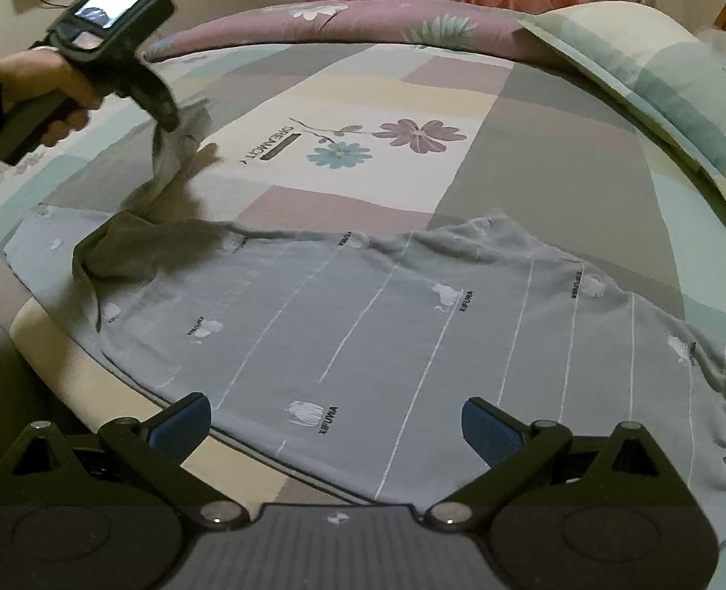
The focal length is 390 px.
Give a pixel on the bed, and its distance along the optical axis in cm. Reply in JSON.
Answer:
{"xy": [535, 158], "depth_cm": 41.1}

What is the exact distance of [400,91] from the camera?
57.2 centimetres

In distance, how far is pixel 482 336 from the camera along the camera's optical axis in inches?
9.61

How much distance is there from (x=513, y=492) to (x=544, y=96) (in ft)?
2.260

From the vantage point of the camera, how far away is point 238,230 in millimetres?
328

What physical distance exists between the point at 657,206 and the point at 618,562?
456mm

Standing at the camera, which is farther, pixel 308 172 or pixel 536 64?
pixel 536 64

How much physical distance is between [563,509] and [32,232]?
604mm

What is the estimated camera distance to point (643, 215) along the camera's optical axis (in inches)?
13.23

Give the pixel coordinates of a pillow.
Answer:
[666,95]

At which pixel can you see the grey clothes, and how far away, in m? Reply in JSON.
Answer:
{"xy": [378, 315], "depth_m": 0.260}

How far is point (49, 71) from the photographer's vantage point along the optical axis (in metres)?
0.182

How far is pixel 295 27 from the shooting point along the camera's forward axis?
2.937ft

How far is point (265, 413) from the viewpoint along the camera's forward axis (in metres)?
0.216

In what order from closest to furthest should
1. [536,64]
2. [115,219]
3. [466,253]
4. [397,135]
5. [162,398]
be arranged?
[162,398] → [466,253] → [115,219] → [397,135] → [536,64]

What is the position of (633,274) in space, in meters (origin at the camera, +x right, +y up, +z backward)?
(0.235, 0.020, -0.279)

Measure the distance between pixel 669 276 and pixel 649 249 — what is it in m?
0.037

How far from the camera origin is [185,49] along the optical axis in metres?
1.056

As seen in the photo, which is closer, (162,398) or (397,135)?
(162,398)

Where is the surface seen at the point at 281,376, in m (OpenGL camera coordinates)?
(-0.050, -0.050, -0.233)
